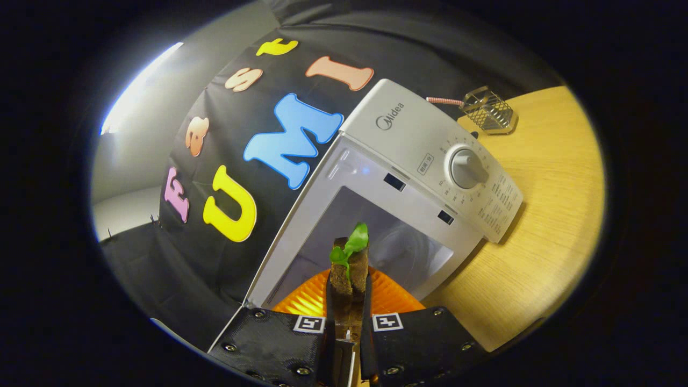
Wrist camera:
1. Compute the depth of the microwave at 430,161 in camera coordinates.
~5.3 inches
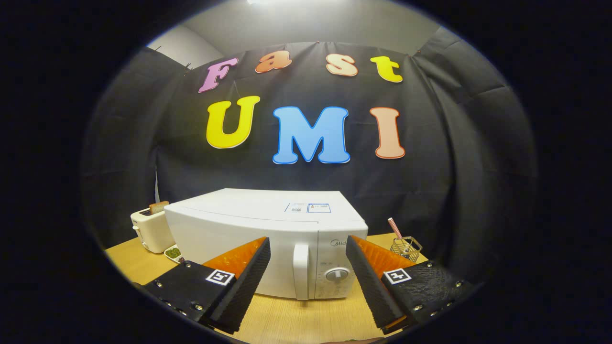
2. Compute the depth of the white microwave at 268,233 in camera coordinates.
~7.9 inches
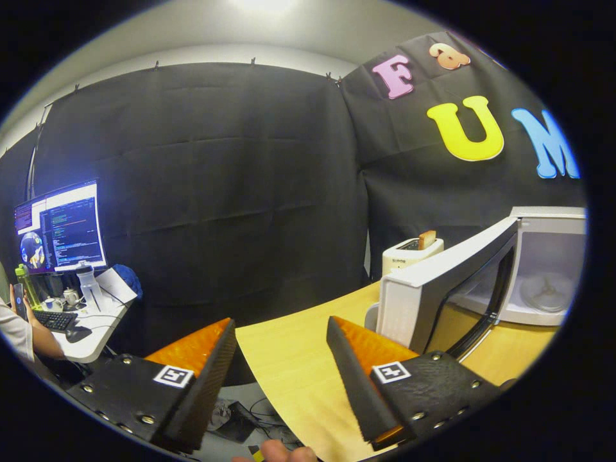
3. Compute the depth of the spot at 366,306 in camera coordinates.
~20.2 inches
